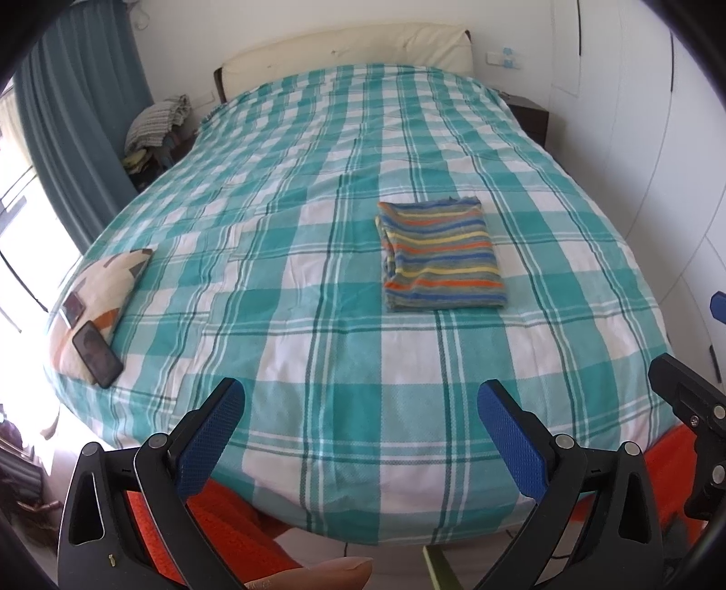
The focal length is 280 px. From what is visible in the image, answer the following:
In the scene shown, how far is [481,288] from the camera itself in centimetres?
38.4

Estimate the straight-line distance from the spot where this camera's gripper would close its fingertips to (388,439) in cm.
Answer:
20.8

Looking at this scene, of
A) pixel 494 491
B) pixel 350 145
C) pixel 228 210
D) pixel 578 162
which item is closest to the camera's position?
pixel 494 491

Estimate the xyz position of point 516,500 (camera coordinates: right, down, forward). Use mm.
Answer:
(198, 252, 247)

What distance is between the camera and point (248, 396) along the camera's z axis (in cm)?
34.8

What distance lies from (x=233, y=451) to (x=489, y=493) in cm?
33.3

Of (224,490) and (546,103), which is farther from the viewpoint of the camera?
(546,103)

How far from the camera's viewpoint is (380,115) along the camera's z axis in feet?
3.31

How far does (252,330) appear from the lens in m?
0.41

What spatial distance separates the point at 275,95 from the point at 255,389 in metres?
1.63

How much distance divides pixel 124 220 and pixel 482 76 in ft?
7.16

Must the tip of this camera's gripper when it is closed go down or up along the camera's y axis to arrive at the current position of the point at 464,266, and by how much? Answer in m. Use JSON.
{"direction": "up", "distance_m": 0.089}

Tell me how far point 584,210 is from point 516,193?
176 millimetres

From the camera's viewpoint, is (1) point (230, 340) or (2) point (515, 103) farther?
(2) point (515, 103)

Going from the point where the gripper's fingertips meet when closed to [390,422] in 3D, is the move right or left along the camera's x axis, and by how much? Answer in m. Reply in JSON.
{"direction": "right", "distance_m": 0.035}

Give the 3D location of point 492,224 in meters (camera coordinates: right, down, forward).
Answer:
(0.253, -0.146, 0.482)

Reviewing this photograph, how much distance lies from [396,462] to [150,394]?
40.7 centimetres

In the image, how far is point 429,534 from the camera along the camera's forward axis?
272 millimetres

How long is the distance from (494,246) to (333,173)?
45.1 cm

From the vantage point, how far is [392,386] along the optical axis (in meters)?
0.33

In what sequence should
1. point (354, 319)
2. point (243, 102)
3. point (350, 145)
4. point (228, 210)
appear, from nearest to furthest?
point (354, 319) → point (228, 210) → point (350, 145) → point (243, 102)

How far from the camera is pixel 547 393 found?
0.937 feet

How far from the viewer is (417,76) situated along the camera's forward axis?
113.3cm

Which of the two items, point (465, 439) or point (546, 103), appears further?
point (546, 103)

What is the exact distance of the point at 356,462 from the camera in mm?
290

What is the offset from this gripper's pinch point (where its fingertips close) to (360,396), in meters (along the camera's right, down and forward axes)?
(0.001, 0.081, 0.197)

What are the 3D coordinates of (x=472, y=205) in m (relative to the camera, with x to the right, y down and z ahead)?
(0.220, -0.187, 0.498)
